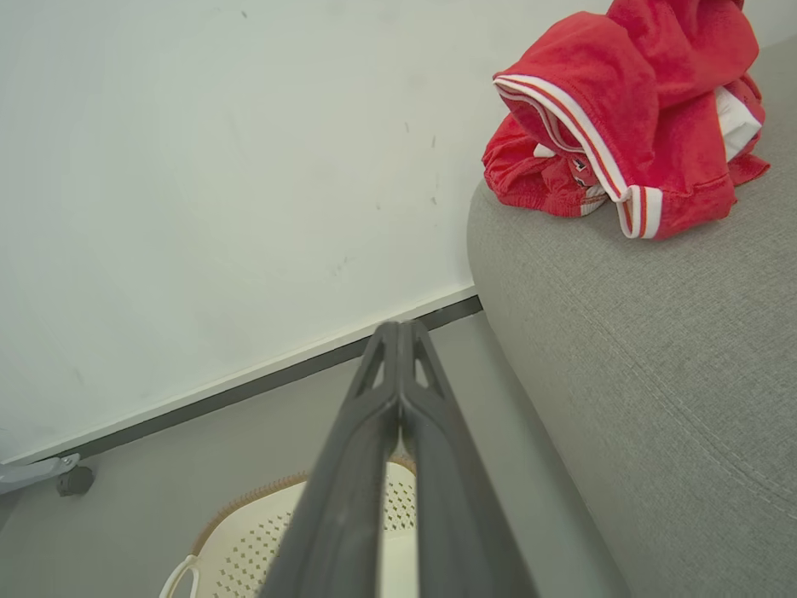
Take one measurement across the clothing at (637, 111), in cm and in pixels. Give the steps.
True size ~ 16.7 cm
Endpoints: (510, 111), (763, 111)
Size in the image = 763 - 510 = 253 px
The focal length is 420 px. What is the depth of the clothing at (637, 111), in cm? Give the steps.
Depth = focal length * true size / size in the image = 420 * 16.7 / 253 = 27.7 cm
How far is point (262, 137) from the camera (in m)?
0.591
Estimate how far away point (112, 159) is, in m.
0.578
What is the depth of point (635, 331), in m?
0.266
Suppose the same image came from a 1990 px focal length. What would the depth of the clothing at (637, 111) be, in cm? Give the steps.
Depth = focal length * true size / size in the image = 1990 * 16.7 / 253 = 131.4 cm
